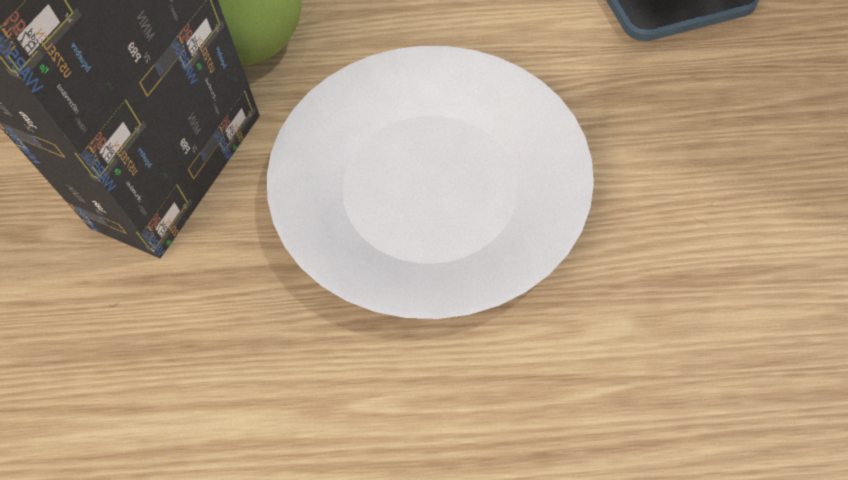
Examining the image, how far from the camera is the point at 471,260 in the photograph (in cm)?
32.0

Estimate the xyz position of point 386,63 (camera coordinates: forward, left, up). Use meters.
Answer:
(0.361, 0.019, 0.088)

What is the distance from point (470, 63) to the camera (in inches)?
14.17

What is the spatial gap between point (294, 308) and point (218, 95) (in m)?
0.103

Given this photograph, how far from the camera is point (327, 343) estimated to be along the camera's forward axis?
309mm

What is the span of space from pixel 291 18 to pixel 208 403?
18.9 cm

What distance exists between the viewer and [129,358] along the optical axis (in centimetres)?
30.9

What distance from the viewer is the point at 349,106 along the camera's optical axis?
1.165 feet

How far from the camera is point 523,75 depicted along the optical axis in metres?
0.353

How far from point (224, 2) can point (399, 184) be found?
0.117 meters

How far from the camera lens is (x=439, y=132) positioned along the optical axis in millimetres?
356

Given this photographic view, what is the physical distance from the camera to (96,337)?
0.314 m

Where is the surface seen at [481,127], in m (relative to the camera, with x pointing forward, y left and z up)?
(0.356, -0.028, 0.056)

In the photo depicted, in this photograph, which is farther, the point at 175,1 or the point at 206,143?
the point at 206,143

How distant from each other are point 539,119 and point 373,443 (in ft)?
0.552

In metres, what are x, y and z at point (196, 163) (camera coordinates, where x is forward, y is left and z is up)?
(0.330, 0.104, 0.035)

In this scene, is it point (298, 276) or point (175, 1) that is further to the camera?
point (298, 276)

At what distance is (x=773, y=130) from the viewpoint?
0.356 metres

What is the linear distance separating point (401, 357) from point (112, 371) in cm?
12.3

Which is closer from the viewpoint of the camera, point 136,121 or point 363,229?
point 136,121

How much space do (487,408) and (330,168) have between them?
0.134 metres
